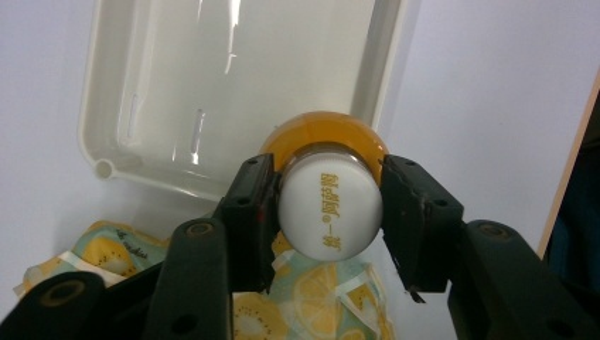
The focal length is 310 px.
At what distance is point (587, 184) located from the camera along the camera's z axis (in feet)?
1.002

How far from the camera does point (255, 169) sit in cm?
9.8

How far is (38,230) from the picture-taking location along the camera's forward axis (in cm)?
27.0

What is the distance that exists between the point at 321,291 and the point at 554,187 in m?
0.206

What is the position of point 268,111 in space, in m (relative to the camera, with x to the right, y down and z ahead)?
(-0.025, -0.047, 0.245)

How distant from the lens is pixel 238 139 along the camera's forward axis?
0.814 ft

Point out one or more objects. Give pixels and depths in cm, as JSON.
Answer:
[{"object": "bottle", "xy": [330, 206], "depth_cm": 9.2}]

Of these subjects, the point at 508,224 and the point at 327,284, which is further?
the point at 508,224

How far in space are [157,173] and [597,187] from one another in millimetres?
408

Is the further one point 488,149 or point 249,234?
point 488,149

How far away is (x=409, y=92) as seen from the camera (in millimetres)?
241

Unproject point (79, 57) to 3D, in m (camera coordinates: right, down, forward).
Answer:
(-0.181, -0.093, 0.250)

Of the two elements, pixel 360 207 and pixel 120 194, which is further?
pixel 120 194

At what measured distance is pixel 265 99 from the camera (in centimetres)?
24.4

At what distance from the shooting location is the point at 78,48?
0.819 ft

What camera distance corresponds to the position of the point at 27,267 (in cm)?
27.5

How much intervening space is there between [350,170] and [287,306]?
13.1cm

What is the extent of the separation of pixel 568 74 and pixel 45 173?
0.433 m
